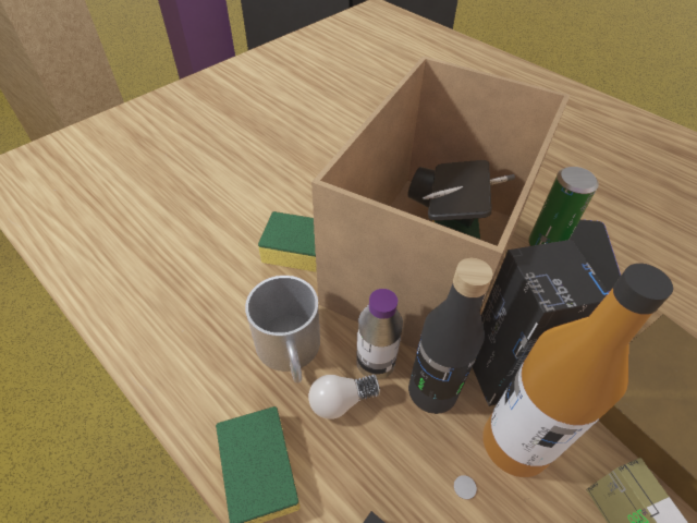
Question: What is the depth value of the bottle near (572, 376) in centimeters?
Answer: Approx. 37.2 cm

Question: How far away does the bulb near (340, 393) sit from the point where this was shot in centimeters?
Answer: Approx. 53.0 cm

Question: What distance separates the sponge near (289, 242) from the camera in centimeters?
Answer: Approx. 67.8 cm

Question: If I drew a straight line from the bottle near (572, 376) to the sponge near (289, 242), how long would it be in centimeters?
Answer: Approx. 41.6 cm

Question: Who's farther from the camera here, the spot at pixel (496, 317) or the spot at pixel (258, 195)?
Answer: The spot at pixel (258, 195)

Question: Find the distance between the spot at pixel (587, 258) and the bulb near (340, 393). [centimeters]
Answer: Approx. 43.2 cm

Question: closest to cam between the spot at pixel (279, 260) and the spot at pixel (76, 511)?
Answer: The spot at pixel (279, 260)

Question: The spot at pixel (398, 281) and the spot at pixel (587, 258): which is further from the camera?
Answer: The spot at pixel (587, 258)

